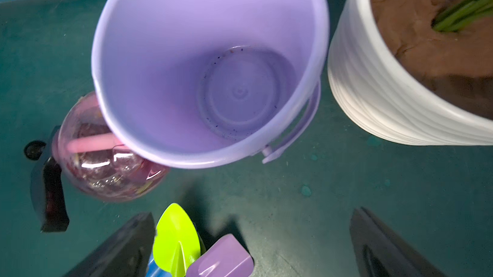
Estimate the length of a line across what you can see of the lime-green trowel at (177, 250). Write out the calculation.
Physical span ~ 7.3 cm
Edge pixels: (154, 259), (199, 242)
Span in pixels = sqrt((199 - 154)**2 + (259 - 242)**2) = 48 px
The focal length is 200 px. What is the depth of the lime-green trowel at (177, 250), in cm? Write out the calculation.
Distance = focal length * physical span / span in pixels = 200 * 7.3 / 48 = 30.4 cm
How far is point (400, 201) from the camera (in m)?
0.272
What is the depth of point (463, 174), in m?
0.265
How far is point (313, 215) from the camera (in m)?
0.288
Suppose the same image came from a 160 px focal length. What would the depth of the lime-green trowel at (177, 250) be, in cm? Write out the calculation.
Distance = focal length * physical span / span in pixels = 160 * 7.3 / 48 = 24.3 cm
